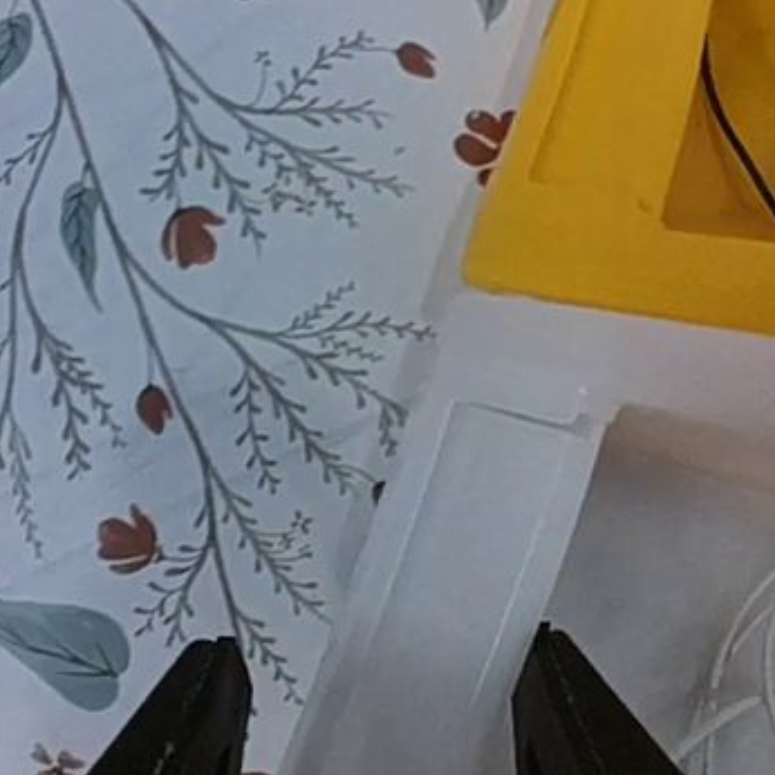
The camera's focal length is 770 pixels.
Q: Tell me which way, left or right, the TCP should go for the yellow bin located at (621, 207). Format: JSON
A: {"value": "right"}
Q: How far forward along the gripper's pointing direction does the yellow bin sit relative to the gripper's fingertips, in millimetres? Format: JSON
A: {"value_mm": 31}
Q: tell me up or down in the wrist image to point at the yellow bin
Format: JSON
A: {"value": "up"}
